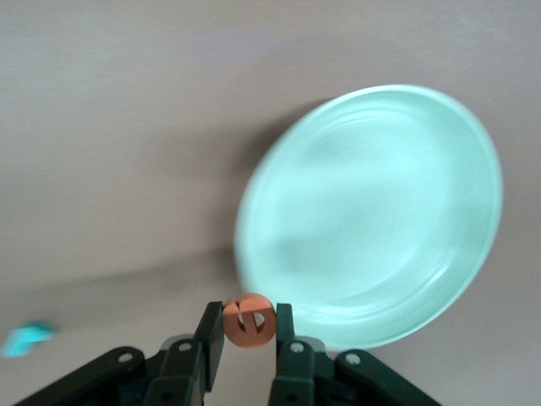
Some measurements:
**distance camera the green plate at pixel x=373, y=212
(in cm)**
The depth is 25.2 cm.

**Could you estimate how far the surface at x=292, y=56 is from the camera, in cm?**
Maybe 21.3 cm.

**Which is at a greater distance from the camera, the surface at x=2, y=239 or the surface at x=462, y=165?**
The surface at x=462, y=165 is the farther one.

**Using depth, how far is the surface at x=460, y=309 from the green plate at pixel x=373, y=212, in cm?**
roughly 14.9 cm

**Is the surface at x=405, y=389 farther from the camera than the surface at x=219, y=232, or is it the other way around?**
I'd go with the surface at x=219, y=232.

